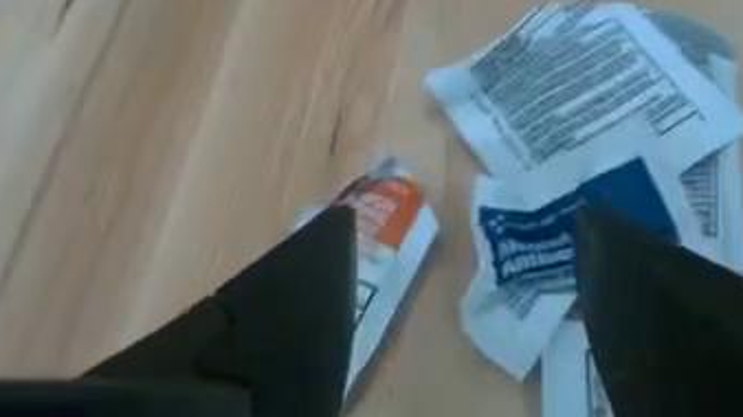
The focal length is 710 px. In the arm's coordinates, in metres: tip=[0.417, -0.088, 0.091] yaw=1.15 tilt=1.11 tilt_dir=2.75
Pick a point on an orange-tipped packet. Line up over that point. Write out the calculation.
Orange-tipped packet: pixel (381, 244)
Going straight down, the gripper lands at: (470, 342)
Offset right in the image ~ -0.017 m
Offset up in the image ~ 0.020 m
Image right, in the arm's axes = (cos(yaw), sin(yaw)) = (cos(1.15), sin(1.15)) = (0.408, 0.913)
Image up, in the arm's axes = (-sin(yaw), cos(yaw)) = (-0.913, 0.408)
Move = offset right * image right + offset up * image up = -0.017 * (0.408, 0.913) + 0.020 * (-0.913, 0.408) = (-0.025, -0.007) m
New position = tip + move = (0.417, -0.088) + (-0.025, -0.007) = (0.392, -0.095) m
Distance to move = sqrt((-0.025)**2 + (-0.007)**2) = 0.026 m
Lined up to begin with (within 0.02 m)? 0.026 >= 0.02, so no
